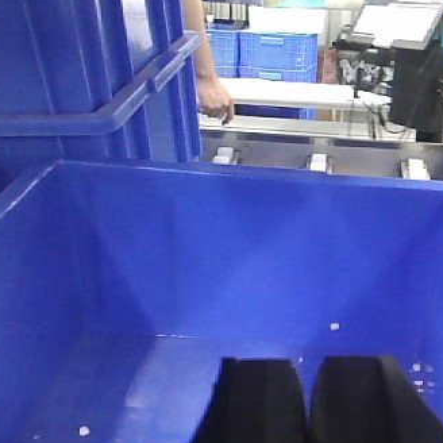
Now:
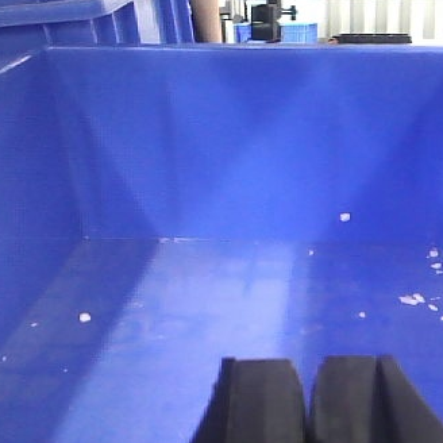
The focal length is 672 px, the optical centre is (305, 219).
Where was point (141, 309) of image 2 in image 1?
[138, 423]
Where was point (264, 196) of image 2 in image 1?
[258, 304]
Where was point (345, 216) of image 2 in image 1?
[334, 326]
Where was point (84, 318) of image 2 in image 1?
[83, 431]
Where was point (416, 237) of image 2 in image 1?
[401, 349]
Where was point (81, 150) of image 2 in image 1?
[87, 253]
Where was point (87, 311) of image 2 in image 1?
[86, 423]
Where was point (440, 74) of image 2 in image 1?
[431, 210]
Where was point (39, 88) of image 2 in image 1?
[51, 201]
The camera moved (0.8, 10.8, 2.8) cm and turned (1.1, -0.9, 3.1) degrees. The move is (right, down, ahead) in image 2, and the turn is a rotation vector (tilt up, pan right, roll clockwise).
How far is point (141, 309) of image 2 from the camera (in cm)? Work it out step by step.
In image 1: (138, 423)
Lens distortion: small
With the camera's turn undone = (138, 423) rotated by (-1.1, 0.9, -3.1) degrees = (160, 445)
Parallax in y = 445 - 309 = 136 px
Pixels from centre = 445 - 219 = 226 px
Depth = (focal length × move down - pixels from centre × move ahead) / parallax = (672 × 10.8 - 226 × 2.8) / 136 = (7257.6 - 632.8) / 136 = 6624.8 / 136 = 48.7 cm
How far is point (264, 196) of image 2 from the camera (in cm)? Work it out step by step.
In image 1: (258, 304)
Lens distortion: small
With the camera's turn undone = (258, 304) rotated by (-1.1, 0.9, -3.1) degrees = (274, 319)
Parallax in y = 319 - 196 = 123 px
Pixels from centre = 319 - 219 = 100 px
Depth = (focal length × move down - pixels from centre × move ahead) / parallax = (672 × 10.8 - 100 × 2.8) / 123 = (7257.6 - 280) / 123 = 6977.6 / 123 = 56.7 cm
